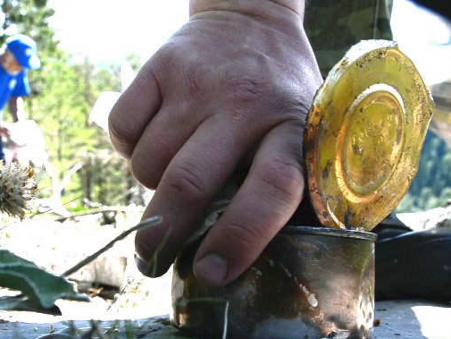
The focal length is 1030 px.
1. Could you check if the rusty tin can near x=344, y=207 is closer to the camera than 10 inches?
No.
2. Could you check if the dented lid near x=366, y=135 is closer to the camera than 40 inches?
Yes.
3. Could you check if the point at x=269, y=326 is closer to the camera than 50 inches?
Yes.
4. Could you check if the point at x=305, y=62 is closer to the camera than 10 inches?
No.
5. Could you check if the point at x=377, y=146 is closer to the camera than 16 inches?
No.
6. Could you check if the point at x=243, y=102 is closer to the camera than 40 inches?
Yes.
